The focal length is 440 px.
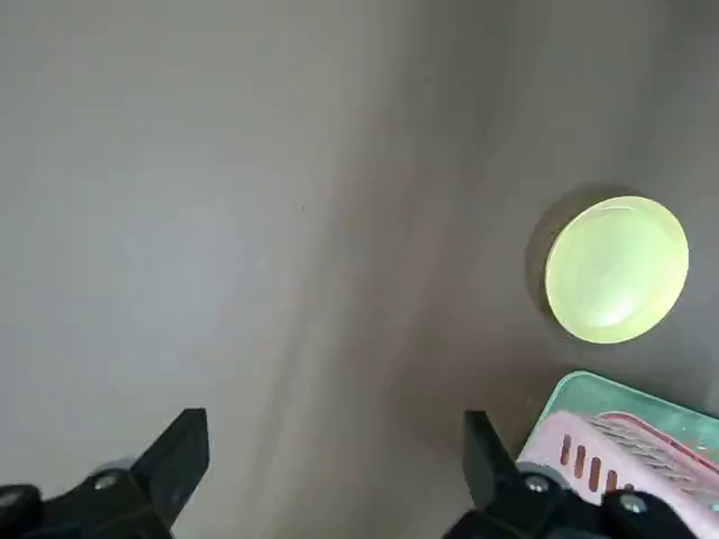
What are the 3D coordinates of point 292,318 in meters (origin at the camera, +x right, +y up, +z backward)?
(-0.082, -0.051, -0.521)

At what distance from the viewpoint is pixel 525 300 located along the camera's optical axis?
21.51 inches

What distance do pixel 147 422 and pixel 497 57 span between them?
59.3cm

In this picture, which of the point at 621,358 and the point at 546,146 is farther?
the point at 621,358

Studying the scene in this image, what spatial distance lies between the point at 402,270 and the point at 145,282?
0.296 meters

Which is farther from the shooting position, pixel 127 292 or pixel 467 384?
pixel 467 384

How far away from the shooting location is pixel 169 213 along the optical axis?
479 mm

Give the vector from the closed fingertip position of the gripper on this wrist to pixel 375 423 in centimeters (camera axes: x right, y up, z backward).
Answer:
(2.7, -14.2, -40.8)

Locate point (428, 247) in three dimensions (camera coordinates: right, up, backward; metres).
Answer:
(0.080, 0.033, -0.518)

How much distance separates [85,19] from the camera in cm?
42.9

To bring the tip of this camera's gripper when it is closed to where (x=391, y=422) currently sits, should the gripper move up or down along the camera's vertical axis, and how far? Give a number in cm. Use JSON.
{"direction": "down", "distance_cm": 14.1}

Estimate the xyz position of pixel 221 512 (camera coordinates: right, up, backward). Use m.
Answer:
(-0.184, -0.314, -0.572)

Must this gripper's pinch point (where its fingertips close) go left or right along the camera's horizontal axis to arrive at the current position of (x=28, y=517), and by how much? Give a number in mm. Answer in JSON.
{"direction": "left", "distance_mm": 61}

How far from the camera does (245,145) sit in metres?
0.471

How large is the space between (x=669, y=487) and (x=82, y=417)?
604 mm

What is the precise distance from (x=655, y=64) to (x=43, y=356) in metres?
0.783

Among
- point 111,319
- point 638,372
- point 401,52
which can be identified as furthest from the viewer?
point 638,372

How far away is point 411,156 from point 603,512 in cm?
44.0

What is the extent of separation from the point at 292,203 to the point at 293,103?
0.350 feet

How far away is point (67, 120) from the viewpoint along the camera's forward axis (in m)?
0.447

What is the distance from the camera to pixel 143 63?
1.453 ft

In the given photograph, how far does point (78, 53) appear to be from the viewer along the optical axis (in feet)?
1.427

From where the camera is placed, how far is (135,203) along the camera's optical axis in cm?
47.3

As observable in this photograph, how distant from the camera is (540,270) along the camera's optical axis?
0.539 metres

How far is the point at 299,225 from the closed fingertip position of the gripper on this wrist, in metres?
0.363

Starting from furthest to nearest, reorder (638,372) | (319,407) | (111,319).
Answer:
1. (638,372)
2. (319,407)
3. (111,319)

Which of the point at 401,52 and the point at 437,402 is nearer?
the point at 401,52
